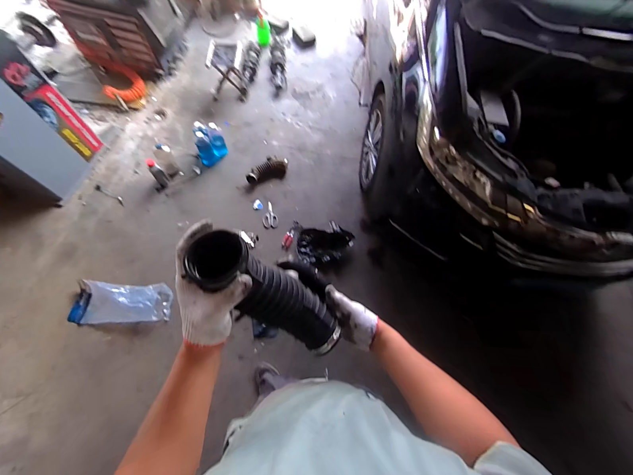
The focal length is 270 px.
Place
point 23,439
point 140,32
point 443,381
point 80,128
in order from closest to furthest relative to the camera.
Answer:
point 443,381 → point 23,439 → point 80,128 → point 140,32

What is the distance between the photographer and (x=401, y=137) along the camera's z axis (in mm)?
1285

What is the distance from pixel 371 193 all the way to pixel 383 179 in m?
0.117

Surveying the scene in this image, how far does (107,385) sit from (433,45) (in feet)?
7.742

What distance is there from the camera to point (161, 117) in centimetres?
209.9

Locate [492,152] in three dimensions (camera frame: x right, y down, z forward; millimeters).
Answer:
(717, -347, 1100)

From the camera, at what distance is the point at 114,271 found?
1.621 metres

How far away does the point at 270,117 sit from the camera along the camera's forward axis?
214.3 centimetres

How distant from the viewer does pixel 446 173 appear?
121.4 centimetres

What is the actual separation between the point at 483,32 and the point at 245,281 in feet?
4.904

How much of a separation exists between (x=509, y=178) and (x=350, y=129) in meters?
1.292

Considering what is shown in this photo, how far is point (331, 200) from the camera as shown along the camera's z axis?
173.0cm

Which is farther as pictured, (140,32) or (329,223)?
(140,32)

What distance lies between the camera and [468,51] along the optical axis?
1228 mm

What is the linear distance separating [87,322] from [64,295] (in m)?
0.196

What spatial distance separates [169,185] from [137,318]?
2.845 feet

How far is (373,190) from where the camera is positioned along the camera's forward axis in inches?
61.84

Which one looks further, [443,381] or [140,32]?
[140,32]

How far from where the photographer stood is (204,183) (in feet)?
6.381

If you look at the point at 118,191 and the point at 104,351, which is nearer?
the point at 104,351

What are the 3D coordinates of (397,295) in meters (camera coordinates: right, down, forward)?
(0.506, 0.364, 1.690)

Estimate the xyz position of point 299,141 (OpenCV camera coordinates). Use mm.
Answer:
(-129, -753, 2112)

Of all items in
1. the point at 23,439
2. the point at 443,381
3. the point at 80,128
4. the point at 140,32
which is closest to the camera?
the point at 443,381
